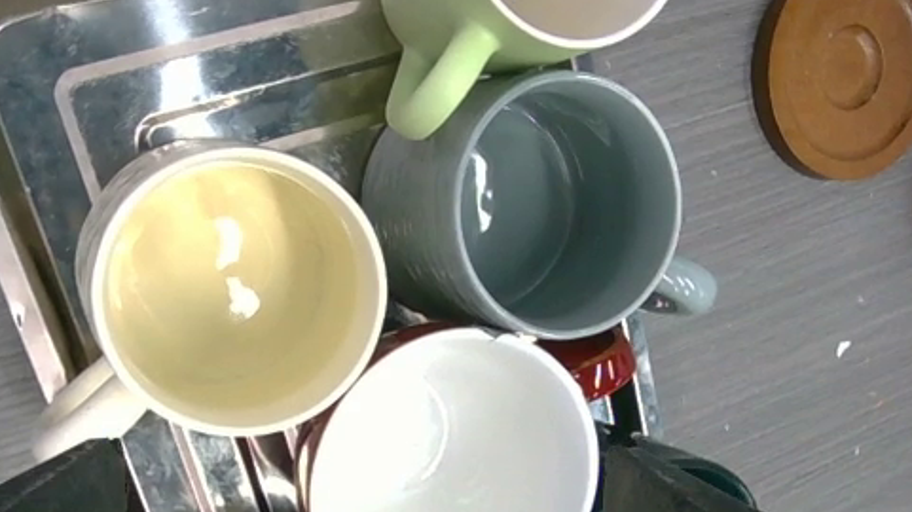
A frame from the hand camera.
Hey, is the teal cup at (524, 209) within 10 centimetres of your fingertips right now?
no
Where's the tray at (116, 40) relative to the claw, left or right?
left
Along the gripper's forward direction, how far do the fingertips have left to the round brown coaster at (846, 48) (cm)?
29.4 centimetres
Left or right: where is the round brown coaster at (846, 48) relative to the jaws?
right
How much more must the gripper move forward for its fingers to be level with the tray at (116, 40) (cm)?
20.5 centimetres
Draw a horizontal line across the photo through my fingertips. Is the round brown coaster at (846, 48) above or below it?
above
